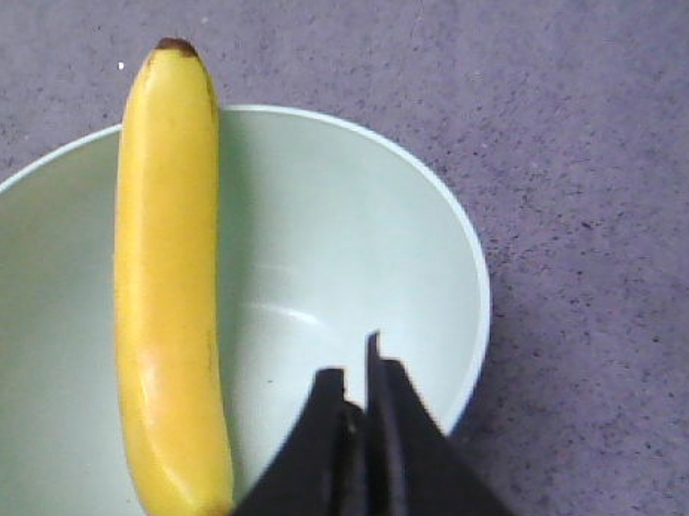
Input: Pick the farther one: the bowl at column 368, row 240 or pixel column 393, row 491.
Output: The bowl at column 368, row 240
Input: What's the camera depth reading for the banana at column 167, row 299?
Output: Around 28.4 cm
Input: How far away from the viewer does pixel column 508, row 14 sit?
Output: Around 53.0 cm
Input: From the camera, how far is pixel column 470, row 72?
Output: Around 48.5 cm
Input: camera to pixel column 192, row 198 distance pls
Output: Around 28.7 cm
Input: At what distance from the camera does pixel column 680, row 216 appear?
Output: Around 39.1 cm
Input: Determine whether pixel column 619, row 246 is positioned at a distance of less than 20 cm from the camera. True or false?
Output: False
